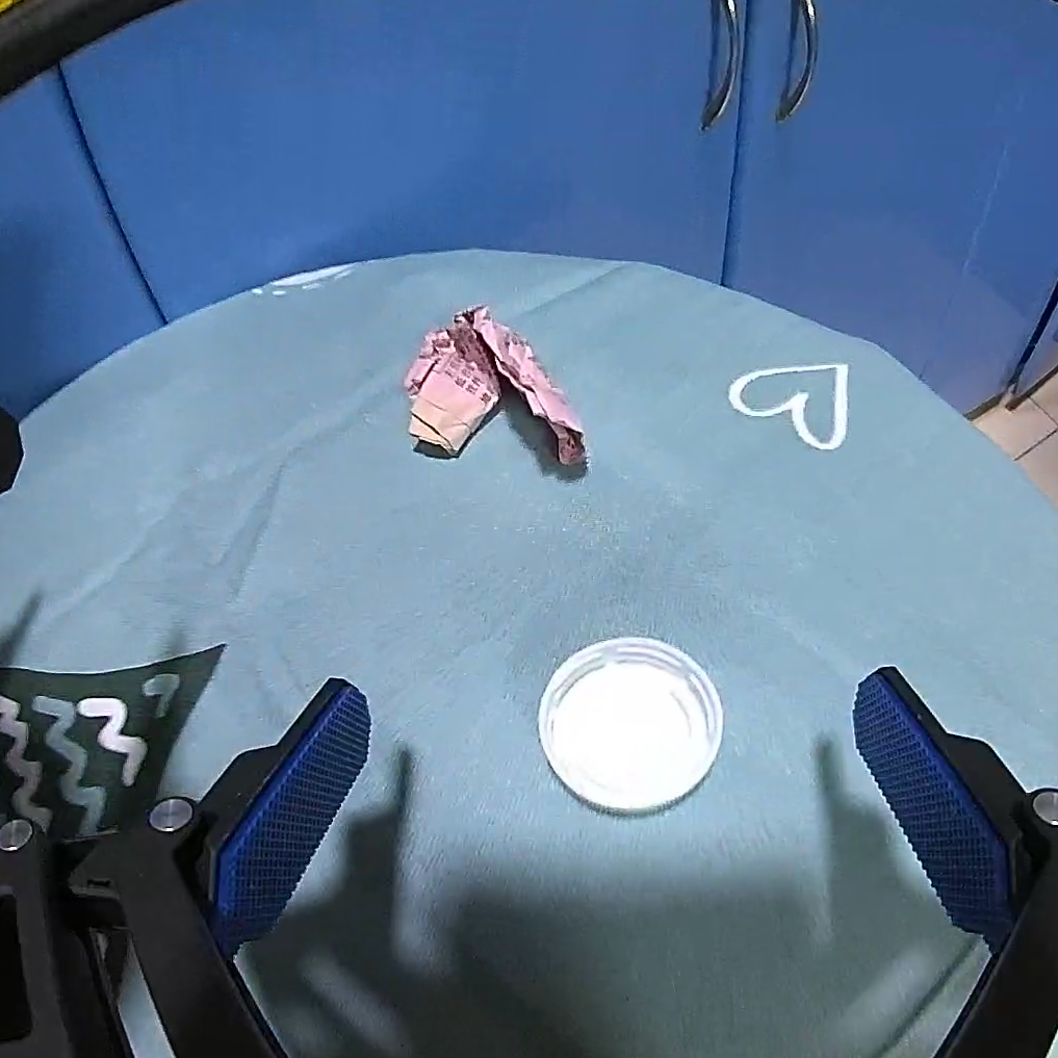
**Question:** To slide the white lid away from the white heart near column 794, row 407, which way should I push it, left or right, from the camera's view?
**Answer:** left

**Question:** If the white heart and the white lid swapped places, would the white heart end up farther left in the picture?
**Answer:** yes

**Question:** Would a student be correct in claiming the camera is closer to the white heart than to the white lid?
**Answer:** no

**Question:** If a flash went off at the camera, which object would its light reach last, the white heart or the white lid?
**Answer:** the white heart

